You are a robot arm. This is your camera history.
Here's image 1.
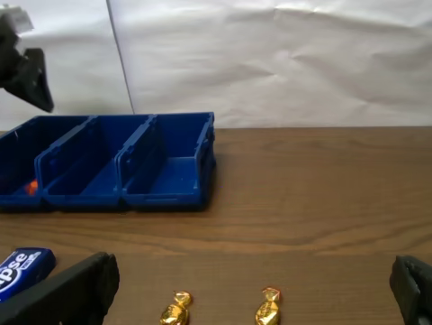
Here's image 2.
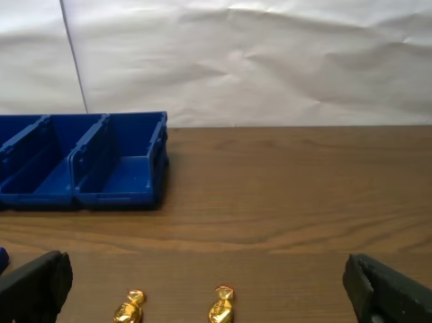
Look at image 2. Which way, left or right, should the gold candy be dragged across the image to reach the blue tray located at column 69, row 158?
left
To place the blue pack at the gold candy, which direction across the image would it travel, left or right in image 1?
right
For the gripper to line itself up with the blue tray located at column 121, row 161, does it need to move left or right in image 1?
left
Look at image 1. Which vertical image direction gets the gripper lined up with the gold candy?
down
